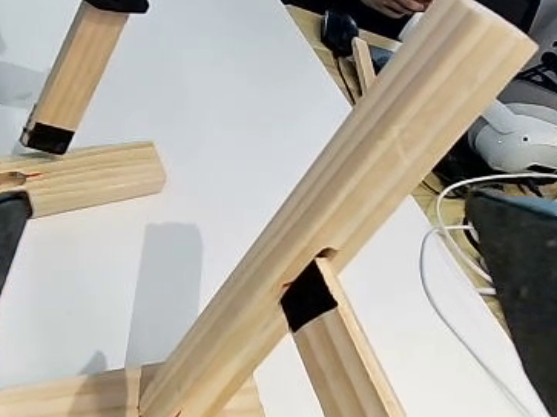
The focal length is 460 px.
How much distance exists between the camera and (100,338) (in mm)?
253

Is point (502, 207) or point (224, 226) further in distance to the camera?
point (224, 226)

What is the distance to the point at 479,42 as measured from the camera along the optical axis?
0.134 metres

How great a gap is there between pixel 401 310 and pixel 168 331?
211 mm

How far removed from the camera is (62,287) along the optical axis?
0.842ft

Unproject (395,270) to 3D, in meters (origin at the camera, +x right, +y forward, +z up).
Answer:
(0.104, 0.433, -0.055)

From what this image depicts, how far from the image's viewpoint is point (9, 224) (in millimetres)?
82

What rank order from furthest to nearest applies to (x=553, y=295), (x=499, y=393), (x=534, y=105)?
1. (x=534, y=105)
2. (x=499, y=393)
3. (x=553, y=295)

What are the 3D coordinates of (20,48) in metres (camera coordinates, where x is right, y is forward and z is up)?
(-0.201, 0.344, 0.125)

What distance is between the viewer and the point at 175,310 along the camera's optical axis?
0.945 feet

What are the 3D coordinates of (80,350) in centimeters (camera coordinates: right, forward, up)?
(-10.4, 24.4, -7.4)

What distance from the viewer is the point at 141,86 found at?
1.287ft

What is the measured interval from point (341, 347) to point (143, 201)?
0.202 meters

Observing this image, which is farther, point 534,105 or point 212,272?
point 534,105

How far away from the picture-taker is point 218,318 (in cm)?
19.4

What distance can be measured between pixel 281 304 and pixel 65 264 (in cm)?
14.7

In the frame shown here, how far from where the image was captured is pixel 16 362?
0.735 feet

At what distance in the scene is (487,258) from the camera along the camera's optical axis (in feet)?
0.303

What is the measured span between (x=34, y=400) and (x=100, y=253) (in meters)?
0.100

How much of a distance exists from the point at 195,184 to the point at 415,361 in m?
0.218

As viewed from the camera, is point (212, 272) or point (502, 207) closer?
point (502, 207)

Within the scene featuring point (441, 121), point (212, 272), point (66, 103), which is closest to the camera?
point (441, 121)

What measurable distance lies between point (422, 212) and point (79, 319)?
15.00 inches
